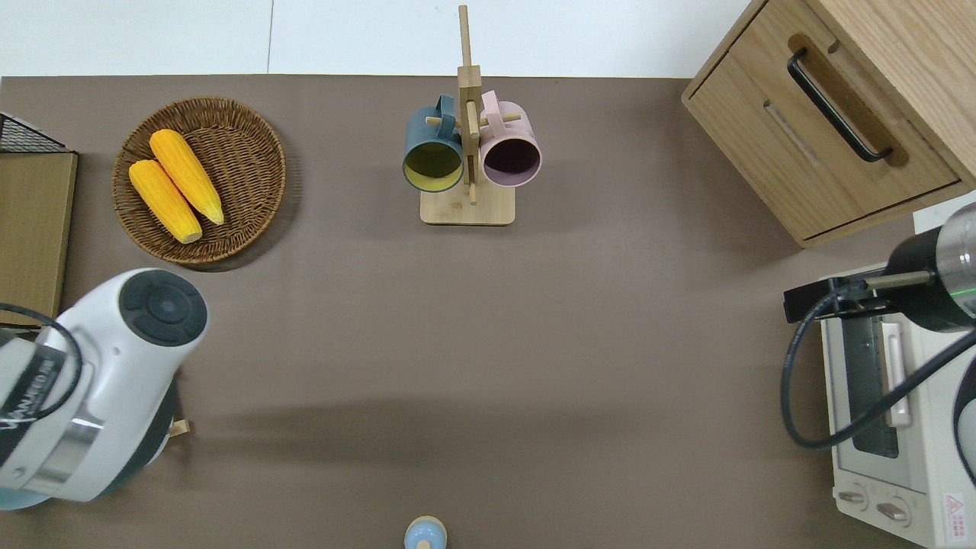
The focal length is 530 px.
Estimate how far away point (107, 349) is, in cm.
39.8
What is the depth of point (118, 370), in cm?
39.2
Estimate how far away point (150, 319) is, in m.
0.405
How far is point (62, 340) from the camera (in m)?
0.439
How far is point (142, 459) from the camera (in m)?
0.411
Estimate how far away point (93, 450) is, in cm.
38.1
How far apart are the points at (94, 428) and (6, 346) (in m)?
0.080
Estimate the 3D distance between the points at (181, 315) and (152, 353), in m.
0.037
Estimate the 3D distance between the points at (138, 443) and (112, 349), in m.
0.074
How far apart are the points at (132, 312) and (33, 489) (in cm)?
13.8
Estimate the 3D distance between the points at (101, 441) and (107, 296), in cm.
10.7
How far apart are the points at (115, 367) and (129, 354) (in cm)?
1.3
